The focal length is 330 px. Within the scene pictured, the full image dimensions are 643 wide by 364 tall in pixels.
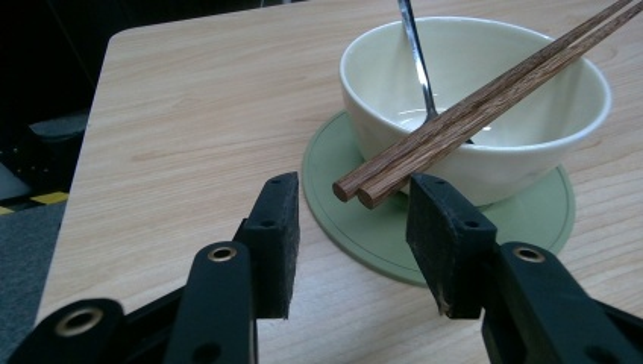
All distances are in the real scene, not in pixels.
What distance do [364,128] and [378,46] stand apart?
2.87 inches

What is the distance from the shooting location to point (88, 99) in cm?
125.3

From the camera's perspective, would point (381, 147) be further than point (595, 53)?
No

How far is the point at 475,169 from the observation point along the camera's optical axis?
12.9 cm

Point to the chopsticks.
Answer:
[486, 97]

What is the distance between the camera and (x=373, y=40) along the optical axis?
0.190 meters

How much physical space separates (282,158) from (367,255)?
91 millimetres

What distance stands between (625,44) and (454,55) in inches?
9.28

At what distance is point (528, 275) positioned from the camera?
0.061m

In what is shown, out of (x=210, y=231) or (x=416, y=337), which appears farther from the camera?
(x=210, y=231)

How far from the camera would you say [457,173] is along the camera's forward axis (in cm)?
13.4

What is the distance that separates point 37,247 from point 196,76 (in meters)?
0.915

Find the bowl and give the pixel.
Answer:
[531,143]

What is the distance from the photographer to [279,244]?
74 mm

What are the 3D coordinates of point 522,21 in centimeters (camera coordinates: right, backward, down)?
(21.8, -35.4, -17.4)

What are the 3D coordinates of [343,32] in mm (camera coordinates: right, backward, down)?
(23, -350, -160)

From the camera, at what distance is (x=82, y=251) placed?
17.8 cm

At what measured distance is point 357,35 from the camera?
343 millimetres

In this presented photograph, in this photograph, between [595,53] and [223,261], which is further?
[595,53]
